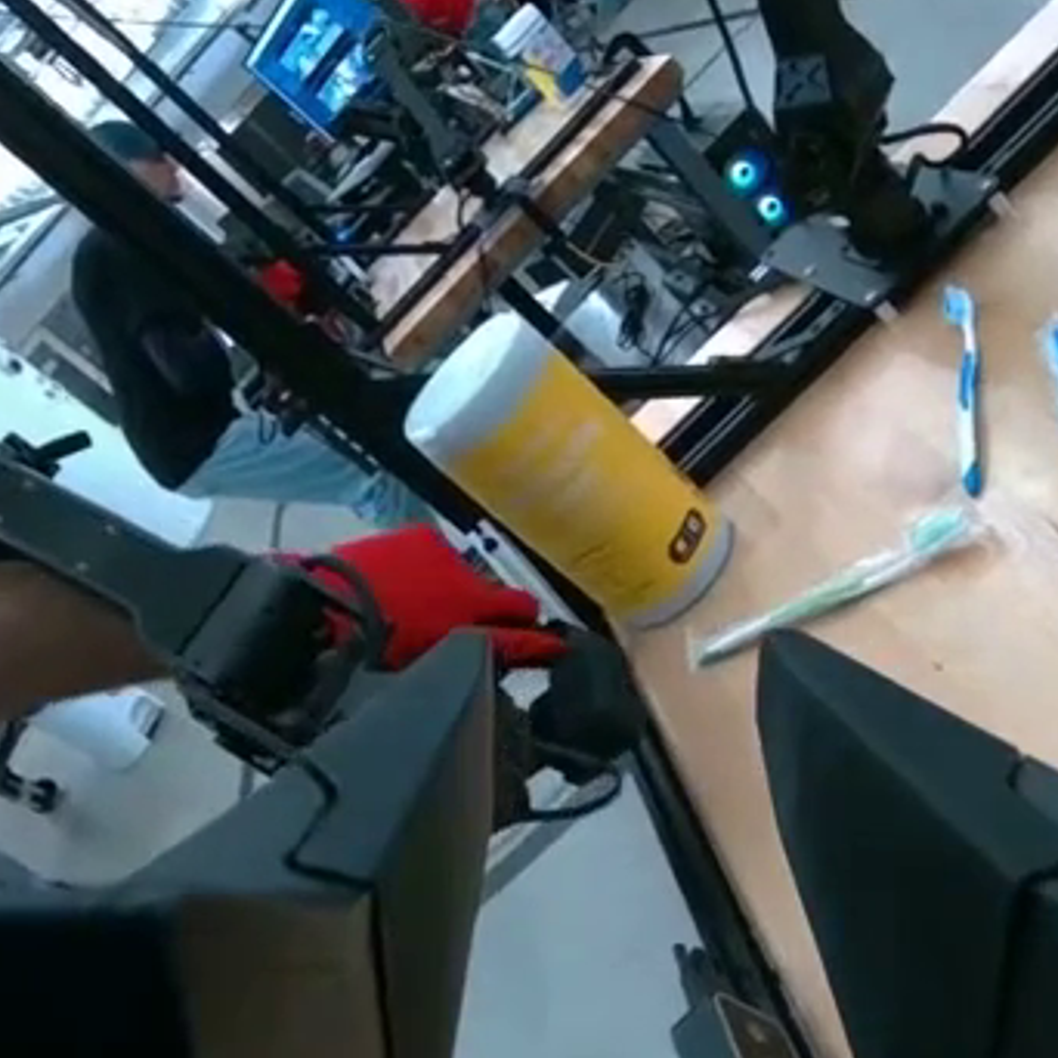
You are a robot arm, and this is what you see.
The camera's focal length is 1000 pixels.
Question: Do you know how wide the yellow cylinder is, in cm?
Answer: 10.2

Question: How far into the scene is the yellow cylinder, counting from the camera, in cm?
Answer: 60.7

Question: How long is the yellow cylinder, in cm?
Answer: 22.7

